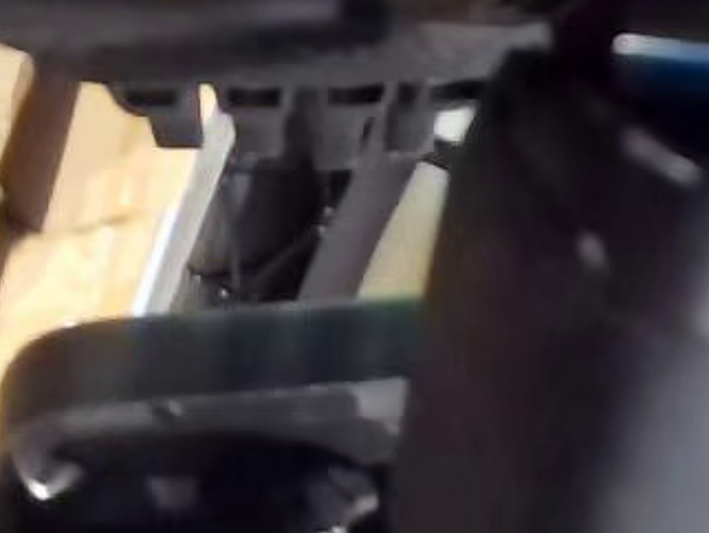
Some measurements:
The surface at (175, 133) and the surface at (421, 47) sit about 3 inches from each other.
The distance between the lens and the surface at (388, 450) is 5 inches.
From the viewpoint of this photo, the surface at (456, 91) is 4 inches away.
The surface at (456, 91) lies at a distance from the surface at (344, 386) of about 2 inches.
